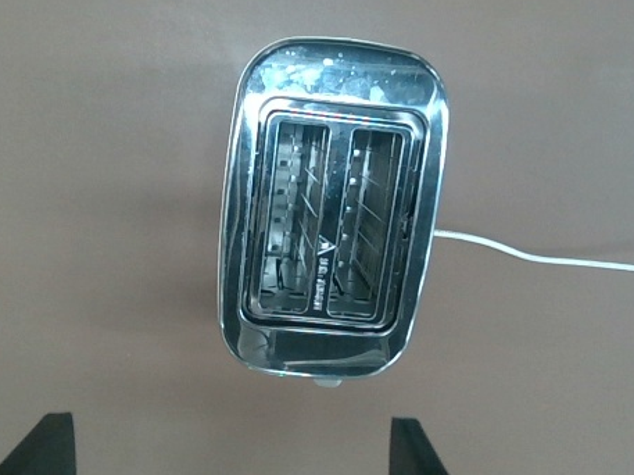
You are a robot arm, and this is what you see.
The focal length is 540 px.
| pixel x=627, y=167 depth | 60 cm |
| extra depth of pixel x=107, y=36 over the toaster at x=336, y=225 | 11 cm |
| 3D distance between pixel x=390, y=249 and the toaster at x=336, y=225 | 5 cm |
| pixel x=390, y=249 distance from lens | 41 cm |
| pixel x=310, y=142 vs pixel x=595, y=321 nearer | Pixel x=310, y=142 |
